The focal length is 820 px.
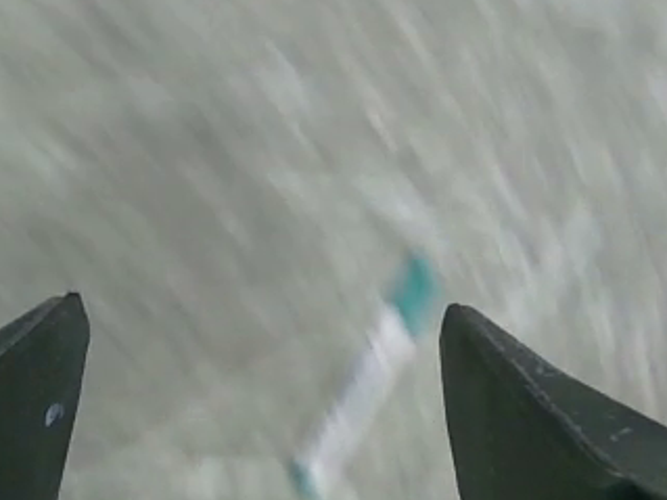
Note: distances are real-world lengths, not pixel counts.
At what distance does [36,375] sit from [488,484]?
6.6 cm

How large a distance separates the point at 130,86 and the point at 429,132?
0.162m

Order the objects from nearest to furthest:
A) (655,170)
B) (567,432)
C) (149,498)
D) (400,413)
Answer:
1. (567,432)
2. (149,498)
3. (400,413)
4. (655,170)

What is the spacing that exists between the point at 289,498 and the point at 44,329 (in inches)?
11.34

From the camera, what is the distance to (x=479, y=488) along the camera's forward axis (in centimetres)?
11.9

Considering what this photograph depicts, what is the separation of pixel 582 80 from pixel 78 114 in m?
0.307

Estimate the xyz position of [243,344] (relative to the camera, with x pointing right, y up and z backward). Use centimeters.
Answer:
(-4.0, -4.2, -36.6)

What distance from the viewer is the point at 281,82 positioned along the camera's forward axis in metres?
0.362

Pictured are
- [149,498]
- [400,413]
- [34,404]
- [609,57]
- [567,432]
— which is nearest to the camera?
[567,432]

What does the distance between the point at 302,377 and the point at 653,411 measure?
0.300m

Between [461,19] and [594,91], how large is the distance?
0.118 m

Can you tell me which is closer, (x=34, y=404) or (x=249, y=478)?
(x=34, y=404)

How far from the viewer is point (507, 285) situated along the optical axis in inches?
18.35

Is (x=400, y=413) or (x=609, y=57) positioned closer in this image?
(x=400, y=413)

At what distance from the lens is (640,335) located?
21.67 inches

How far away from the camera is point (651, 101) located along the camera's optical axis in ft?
1.738

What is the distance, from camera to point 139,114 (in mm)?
324

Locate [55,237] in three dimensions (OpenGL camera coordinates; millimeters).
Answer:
(-107, 5, -310)

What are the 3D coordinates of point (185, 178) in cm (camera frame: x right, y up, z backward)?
(-6.2, 3.0, -34.0)

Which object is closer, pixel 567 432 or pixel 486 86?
pixel 567 432

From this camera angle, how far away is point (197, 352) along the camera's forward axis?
13.88 inches

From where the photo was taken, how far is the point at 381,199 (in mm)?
405

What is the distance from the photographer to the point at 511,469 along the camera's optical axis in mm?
102
